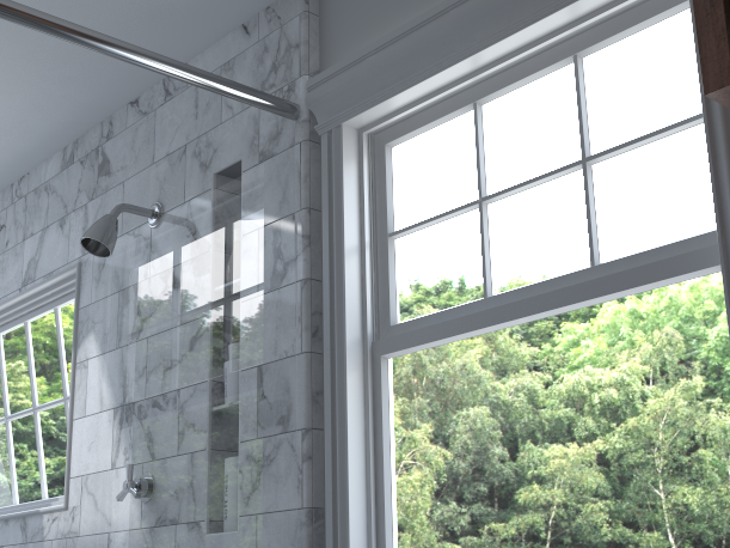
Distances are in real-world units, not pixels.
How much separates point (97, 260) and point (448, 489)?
29.5 feet

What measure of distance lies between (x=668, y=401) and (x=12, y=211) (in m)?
9.72

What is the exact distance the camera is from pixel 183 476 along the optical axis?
5.26 m

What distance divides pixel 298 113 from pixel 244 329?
11.6 ft

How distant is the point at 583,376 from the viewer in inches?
563

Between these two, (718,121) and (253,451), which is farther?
(253,451)

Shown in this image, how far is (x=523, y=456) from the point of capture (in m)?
14.1

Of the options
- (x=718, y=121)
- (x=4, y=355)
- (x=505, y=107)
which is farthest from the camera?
(x=4, y=355)

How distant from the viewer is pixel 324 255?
2273 mm

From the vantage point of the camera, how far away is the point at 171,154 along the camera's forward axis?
651 centimetres

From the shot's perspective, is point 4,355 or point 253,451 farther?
point 4,355

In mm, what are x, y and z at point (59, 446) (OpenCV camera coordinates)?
(-1657, 936, 5727)

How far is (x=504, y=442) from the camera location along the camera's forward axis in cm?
1427

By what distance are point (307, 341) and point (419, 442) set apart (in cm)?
1252

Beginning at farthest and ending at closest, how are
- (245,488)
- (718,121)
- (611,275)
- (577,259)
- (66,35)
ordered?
(577,259)
(245,488)
(66,35)
(611,275)
(718,121)

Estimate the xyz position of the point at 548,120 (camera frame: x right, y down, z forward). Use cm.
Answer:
(67, -56, 385)

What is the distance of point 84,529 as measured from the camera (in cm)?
512

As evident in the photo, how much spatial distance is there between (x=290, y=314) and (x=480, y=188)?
12.9ft

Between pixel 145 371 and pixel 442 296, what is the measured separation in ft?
33.0

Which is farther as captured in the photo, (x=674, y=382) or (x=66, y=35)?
(x=674, y=382)

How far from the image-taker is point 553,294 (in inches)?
73.3

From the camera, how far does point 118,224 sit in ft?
20.5

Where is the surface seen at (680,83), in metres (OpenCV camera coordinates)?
(1.05, -0.64, 3.55)
